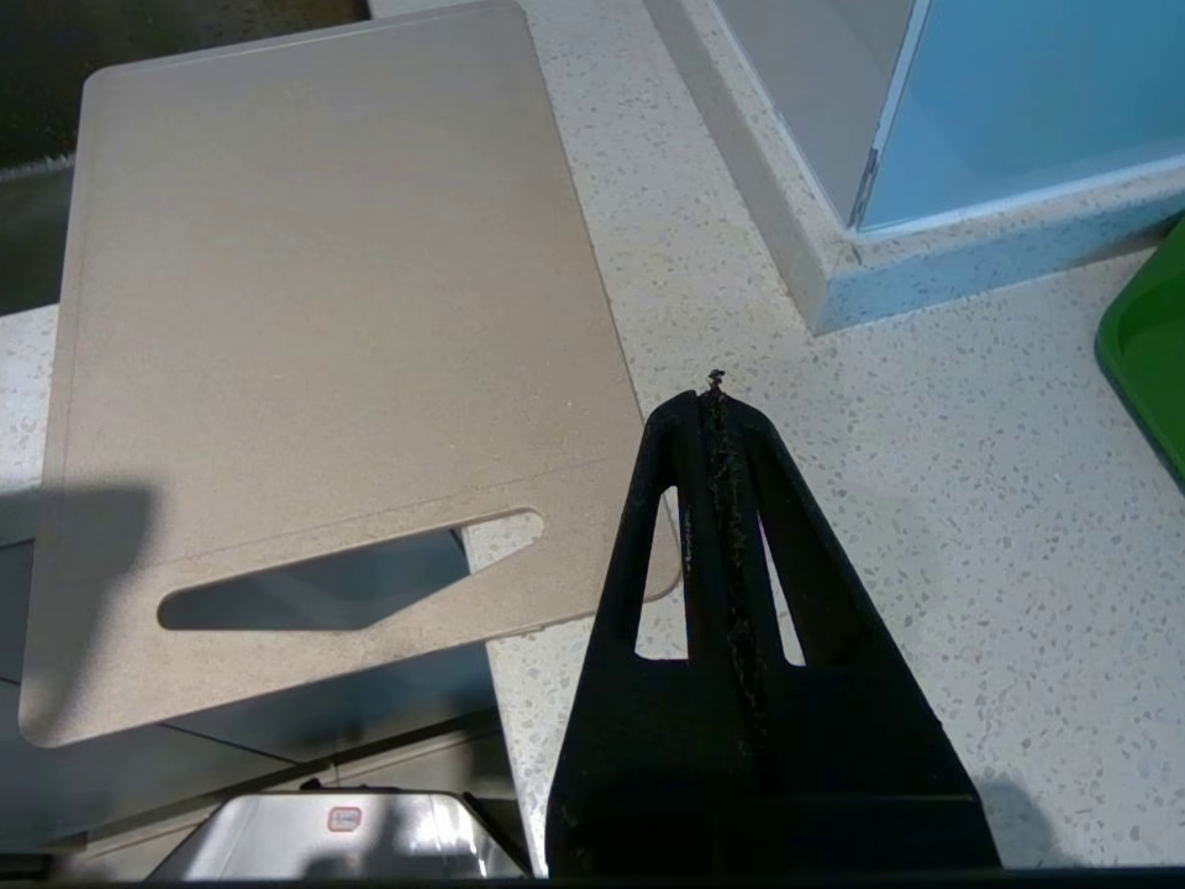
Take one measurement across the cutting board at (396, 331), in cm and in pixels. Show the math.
Real span ~ 26.1 cm
Endpoints: (51, 414), (600, 283)
Span in the image = sqrt((600 - 51)**2 + (414 - 283)**2) = 564 px
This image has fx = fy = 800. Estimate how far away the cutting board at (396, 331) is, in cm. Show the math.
Depth = focal length * real span / span in the image = 800 * 26.1 / 564 = 37.0 cm
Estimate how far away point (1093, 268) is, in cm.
38.7
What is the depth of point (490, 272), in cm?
39.2
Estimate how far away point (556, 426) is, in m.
0.348
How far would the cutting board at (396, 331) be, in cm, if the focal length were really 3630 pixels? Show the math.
Depth = focal length * real span / span in the image = 3630 * 26.1 / 564 = 168.0 cm
